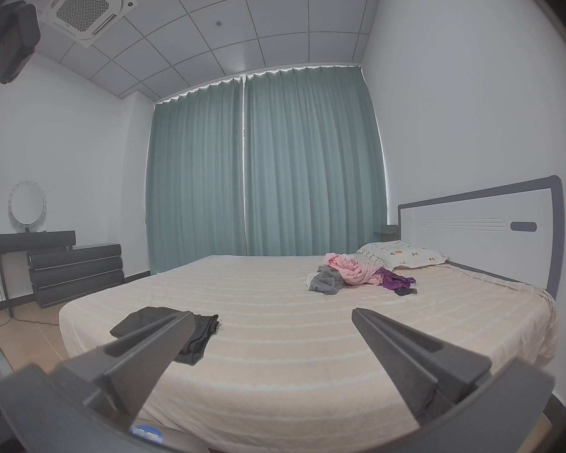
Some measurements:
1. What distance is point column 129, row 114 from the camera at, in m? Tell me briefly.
From the viewpoint of this photo, point column 129, row 114 is 1.729 m away.
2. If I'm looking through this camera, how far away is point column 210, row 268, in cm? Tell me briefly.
In this image, the depth of point column 210, row 268 is roughly 124.4 cm.
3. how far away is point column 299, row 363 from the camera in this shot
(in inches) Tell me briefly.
The z-distance from the camera to point column 299, row 363 is 13.1 in.
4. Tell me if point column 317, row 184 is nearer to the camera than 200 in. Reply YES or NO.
YES
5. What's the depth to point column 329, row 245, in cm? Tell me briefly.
Along the camera's viewing axis, point column 329, row 245 is 198.6 cm out.
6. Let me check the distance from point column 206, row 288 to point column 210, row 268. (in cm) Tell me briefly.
Going straight from point column 206, row 288 to point column 210, row 268 covers 47.5 cm.
